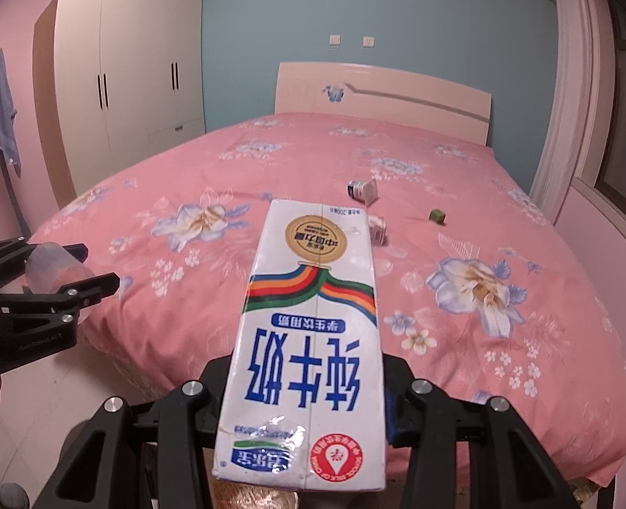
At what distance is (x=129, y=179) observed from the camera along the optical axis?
0.856 m

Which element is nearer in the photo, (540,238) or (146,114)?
(540,238)

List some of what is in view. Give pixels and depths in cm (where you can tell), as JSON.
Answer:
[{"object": "white wardrobe", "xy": [131, 80], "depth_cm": 149.1}, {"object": "rack", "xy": [11, 194]}, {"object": "white milk carton", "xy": [309, 343], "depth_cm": 8.3}]

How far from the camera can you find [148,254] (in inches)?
19.15

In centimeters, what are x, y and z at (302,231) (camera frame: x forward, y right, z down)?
(11.6, -0.4, -1.0)

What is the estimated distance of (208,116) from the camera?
2.488 m

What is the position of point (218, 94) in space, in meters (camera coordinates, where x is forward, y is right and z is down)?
(2.320, -0.941, -1.640)

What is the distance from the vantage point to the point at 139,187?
2.556 feet

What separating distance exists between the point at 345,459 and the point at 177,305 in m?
0.397

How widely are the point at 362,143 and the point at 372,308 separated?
1.396 metres

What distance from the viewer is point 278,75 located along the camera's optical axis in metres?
2.020

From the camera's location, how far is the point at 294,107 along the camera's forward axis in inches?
83.61

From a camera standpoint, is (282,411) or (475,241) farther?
(475,241)

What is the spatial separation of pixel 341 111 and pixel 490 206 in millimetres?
1648

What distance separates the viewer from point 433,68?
163.6 cm

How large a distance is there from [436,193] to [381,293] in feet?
1.803

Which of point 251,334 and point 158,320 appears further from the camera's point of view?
point 158,320

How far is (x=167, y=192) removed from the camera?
735 millimetres
